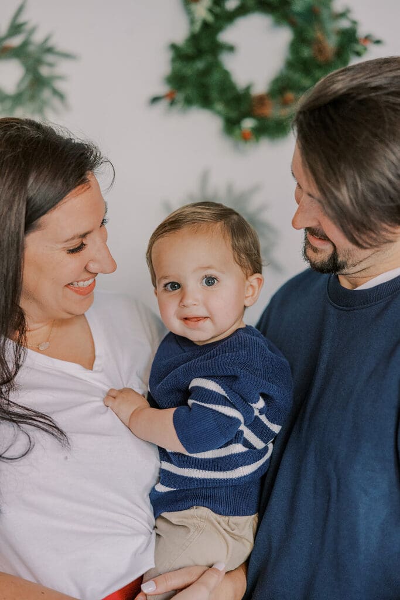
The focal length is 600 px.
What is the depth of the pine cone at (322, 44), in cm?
259.6
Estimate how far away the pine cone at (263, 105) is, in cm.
268.6
